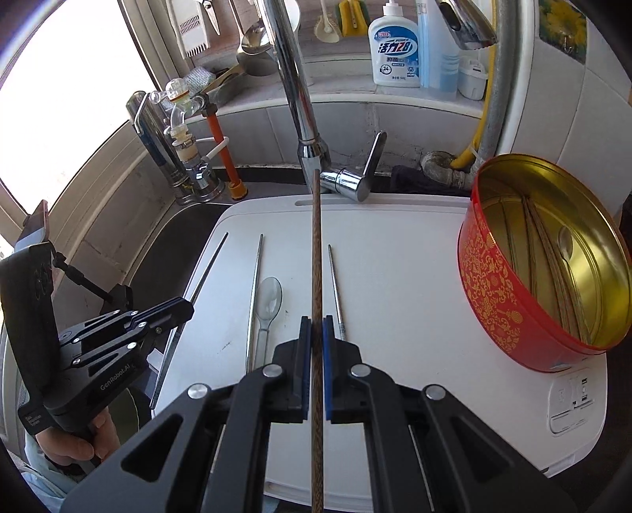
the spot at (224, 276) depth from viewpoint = 30 centimeters
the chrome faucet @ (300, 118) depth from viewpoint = 26 centimeters
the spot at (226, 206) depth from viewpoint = 45 centimeters
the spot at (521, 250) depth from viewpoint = 23 centimeters
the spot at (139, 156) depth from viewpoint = 41 centimeters
